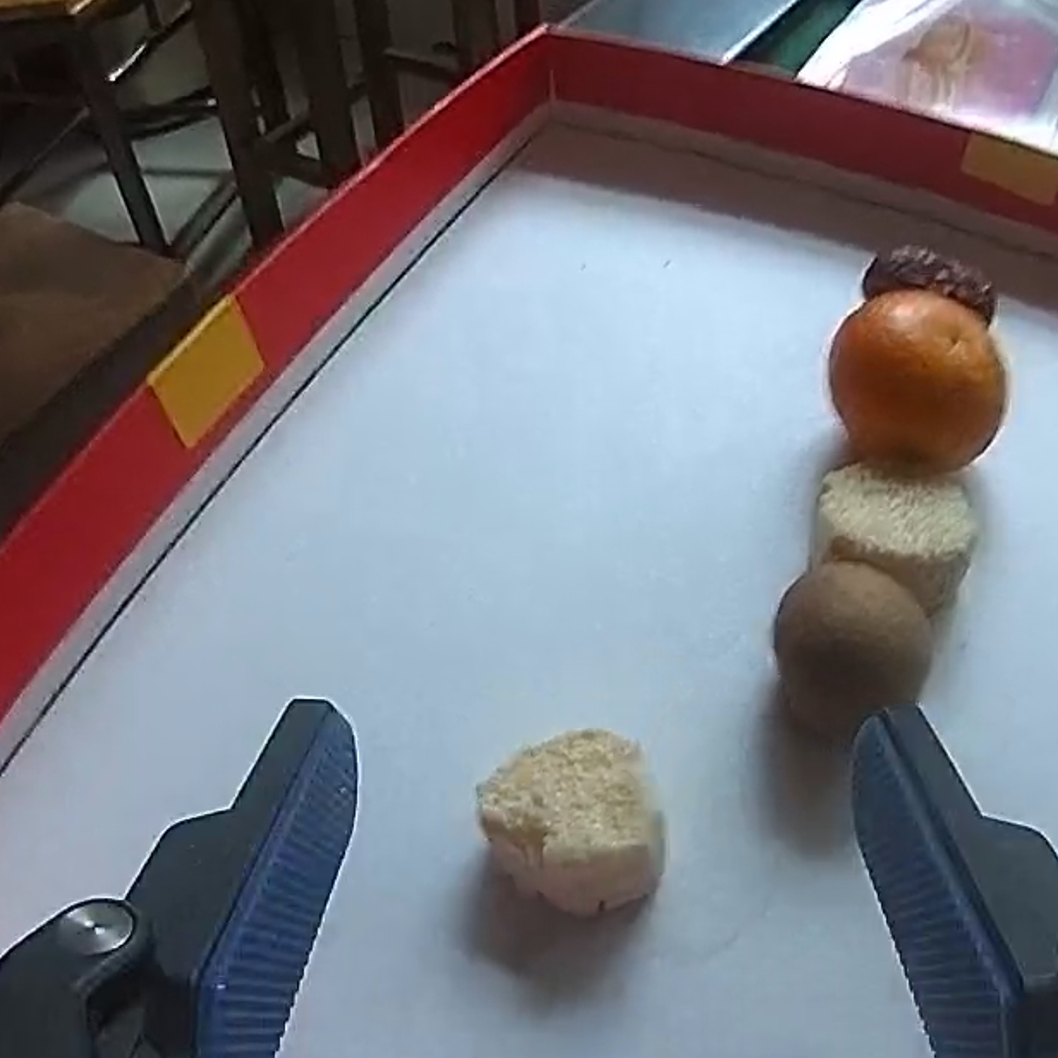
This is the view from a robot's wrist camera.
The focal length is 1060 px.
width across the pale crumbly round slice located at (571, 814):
2.3 cm
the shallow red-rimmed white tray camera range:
19.7 cm
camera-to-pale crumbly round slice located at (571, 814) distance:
13.4 cm
